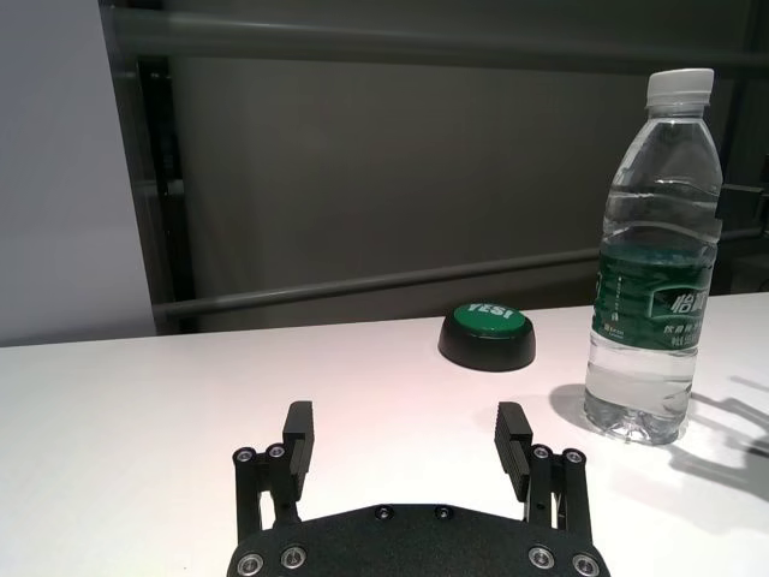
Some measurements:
The estimated length of the bottle is 22 cm.
To fit around the green-topped button at (484, 335), the fingers should spread 8 cm.
Checking the green-topped button at (484, 335) against the bottle, the one with less depth is the bottle.
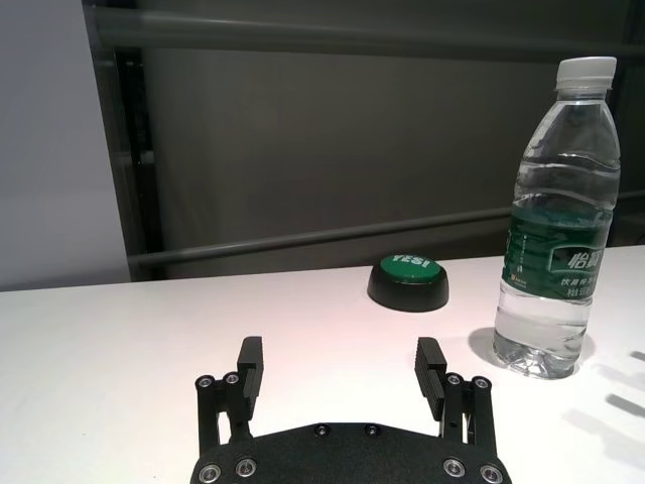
Checking the green-topped button at (406, 282) against the bottle, the one with less depth is the bottle.
